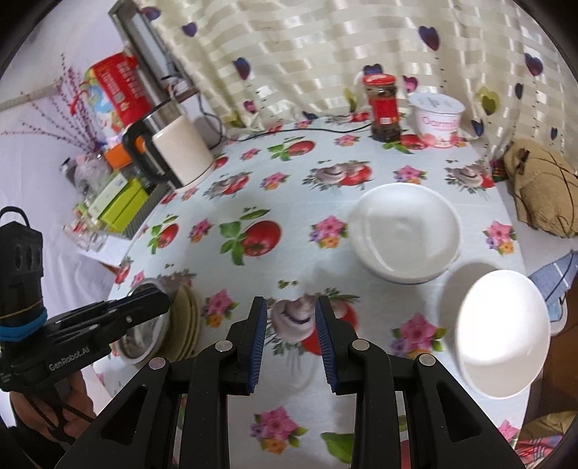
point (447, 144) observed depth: 314 millimeters
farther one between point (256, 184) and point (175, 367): Point (256, 184)
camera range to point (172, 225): 457 millimeters
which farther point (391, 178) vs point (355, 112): Point (355, 112)
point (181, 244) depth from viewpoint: 400 millimeters
